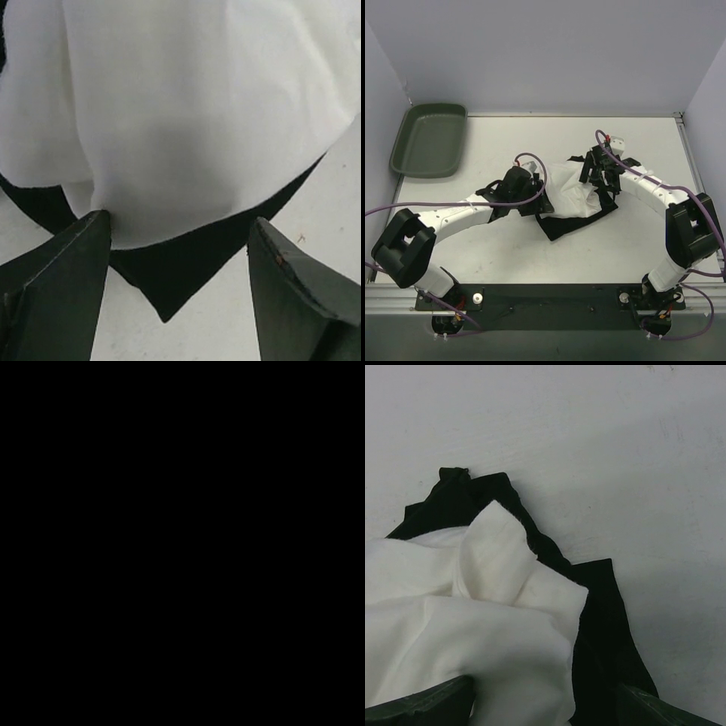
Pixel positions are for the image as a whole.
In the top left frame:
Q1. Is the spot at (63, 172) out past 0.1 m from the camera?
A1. Yes

